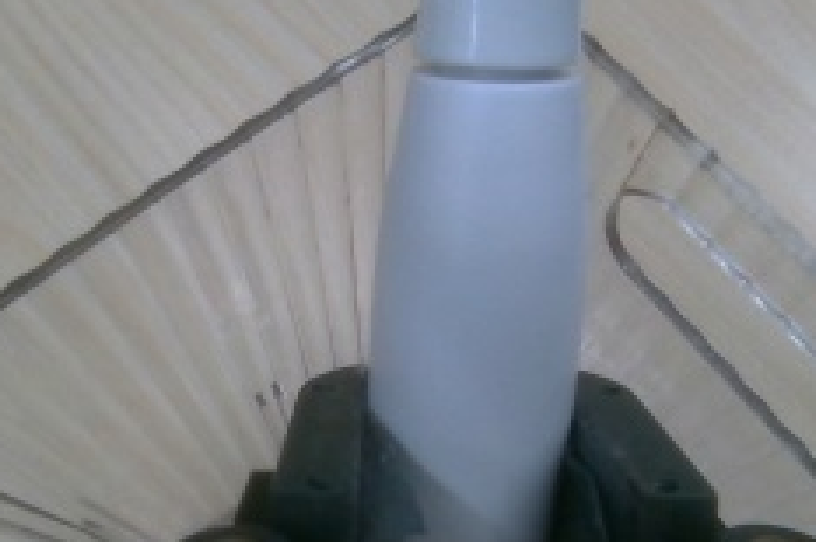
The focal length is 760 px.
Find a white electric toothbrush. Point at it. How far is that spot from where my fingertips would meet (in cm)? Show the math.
Where the fingertips would meet: at (447, 421), depth ≈ 11.2 cm
White electric toothbrush: at (478, 288), depth ≈ 7.9 cm
Ahead = object depth - fingertip depth = 7.9 - 11.2 = -3.3 cm
Right of the fingertips ≈ 0.1 cm
Down from the fingertips ≈ -1.6 cm
Straight-line distance = √(ahead² + right² + down²) = √((-3.3)² + 0.1² + (-1.6)²) = 3.7 cm
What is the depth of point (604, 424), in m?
0.087
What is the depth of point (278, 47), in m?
0.229
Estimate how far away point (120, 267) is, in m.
0.202
